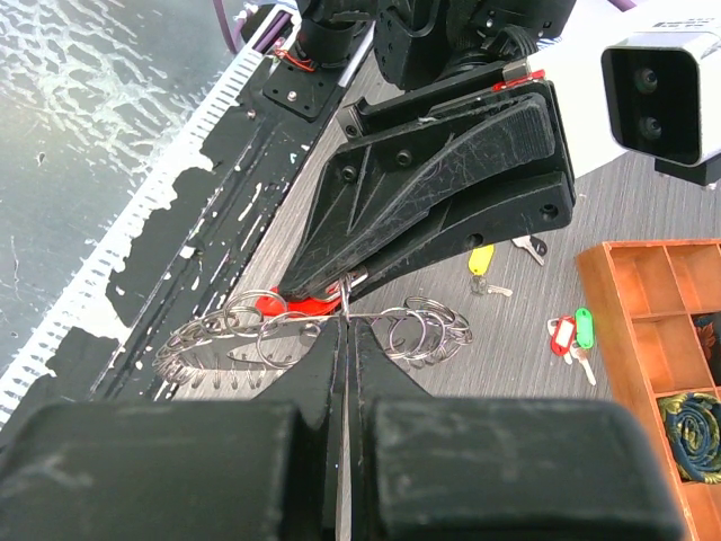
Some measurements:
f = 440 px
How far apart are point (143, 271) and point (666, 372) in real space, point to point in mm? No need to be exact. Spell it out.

five hundred ninety millimetres

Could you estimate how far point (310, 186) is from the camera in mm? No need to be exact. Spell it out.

four hundred ninety millimetres

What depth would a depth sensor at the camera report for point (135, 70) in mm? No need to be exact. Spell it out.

four hundred eighty-one millimetres

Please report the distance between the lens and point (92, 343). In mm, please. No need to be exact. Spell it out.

three hundred eighty-nine millimetres

